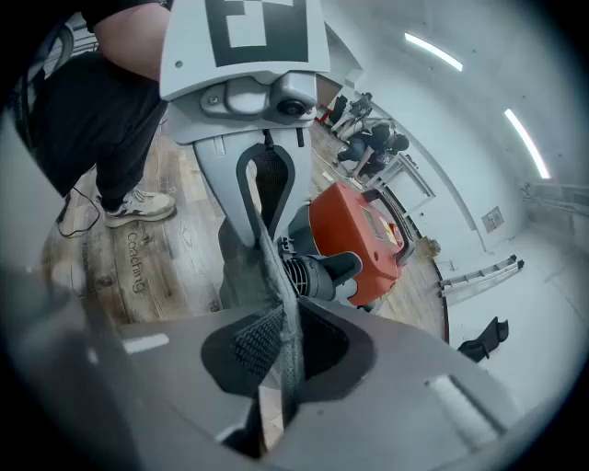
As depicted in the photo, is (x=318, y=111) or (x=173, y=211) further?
(x=318, y=111)

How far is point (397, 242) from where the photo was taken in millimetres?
281

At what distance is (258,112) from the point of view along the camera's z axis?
0.243ft

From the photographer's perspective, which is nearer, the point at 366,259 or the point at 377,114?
the point at 366,259

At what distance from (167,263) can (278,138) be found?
0.495 meters

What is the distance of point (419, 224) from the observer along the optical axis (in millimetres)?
2966

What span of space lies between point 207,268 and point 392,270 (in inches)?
19.80

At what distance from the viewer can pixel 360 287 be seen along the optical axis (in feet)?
0.600

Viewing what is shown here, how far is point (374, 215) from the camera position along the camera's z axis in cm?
25.1

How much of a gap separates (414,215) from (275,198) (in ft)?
14.026

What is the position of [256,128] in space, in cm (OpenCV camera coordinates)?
(-2.9, -7.6, 8.7)

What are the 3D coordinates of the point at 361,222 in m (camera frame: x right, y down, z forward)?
(0.095, -0.013, 0.190)

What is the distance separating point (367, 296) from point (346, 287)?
5.4 cm

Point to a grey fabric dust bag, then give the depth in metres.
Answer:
(267, 248), 0.127 metres

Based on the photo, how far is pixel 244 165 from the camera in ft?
0.326

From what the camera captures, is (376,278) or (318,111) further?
(318,111)

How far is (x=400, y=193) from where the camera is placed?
290.0 cm

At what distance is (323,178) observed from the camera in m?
1.316
